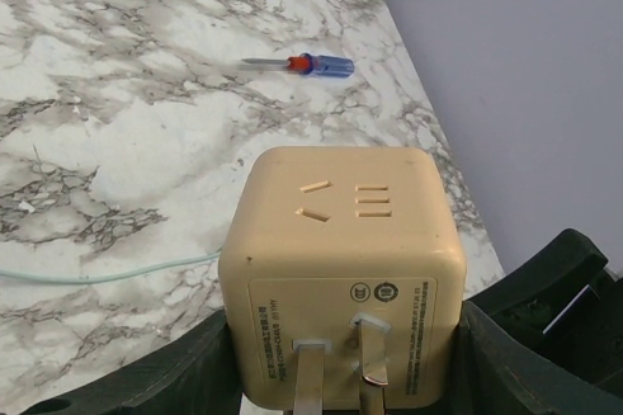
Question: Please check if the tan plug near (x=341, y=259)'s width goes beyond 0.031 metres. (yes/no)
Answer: Yes

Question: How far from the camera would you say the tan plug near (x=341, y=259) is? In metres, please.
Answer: Approx. 0.107 metres

